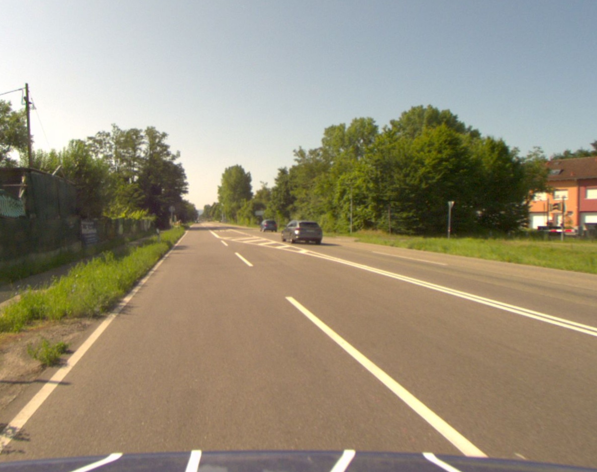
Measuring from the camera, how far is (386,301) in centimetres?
928

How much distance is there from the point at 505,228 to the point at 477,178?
7.27m

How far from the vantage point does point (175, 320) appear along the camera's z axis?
7260 millimetres

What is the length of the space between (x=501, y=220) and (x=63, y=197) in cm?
3703

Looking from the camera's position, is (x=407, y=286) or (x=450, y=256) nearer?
(x=407, y=286)

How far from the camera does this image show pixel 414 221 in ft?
139

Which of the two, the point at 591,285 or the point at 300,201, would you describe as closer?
the point at 591,285

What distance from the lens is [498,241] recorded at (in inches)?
1346

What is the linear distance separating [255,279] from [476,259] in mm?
11572

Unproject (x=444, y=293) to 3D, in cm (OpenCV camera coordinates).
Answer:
(286, 117, 1041)

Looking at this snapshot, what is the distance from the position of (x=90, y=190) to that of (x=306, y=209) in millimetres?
44612

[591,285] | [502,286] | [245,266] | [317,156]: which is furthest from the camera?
[317,156]

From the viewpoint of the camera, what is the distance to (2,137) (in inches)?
2317

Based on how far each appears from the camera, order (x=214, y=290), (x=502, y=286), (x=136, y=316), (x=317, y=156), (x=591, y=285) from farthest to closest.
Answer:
(x=317, y=156)
(x=591, y=285)
(x=502, y=286)
(x=214, y=290)
(x=136, y=316)

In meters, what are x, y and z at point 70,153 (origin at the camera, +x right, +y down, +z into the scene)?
(-13.09, -4.74, 23.69)

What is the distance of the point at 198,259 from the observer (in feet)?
60.5

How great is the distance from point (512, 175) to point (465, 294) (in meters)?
36.5

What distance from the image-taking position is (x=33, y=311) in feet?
22.1

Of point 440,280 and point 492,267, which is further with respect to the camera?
point 492,267

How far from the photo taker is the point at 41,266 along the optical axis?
13.8m

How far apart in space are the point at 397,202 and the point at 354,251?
20.8m

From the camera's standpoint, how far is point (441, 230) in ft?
141

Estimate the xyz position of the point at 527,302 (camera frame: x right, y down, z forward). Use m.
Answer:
(4.11, 1.24, 9.77)
